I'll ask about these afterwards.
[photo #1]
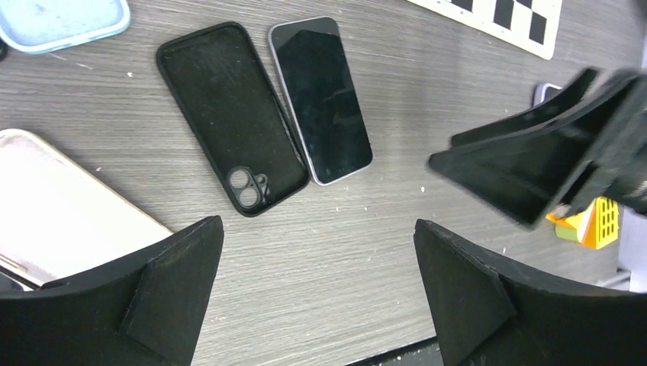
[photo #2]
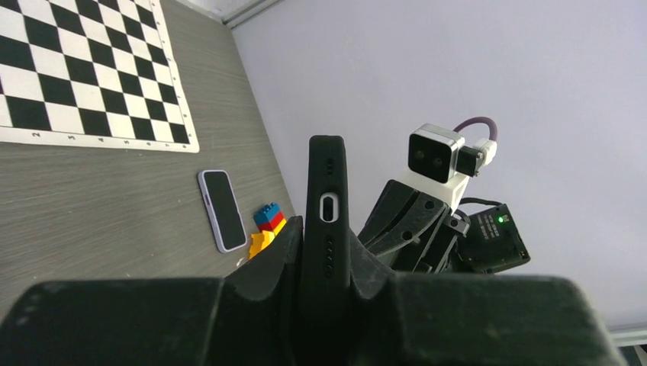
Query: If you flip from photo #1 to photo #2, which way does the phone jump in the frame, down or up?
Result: down
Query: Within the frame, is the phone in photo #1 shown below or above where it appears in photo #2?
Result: above
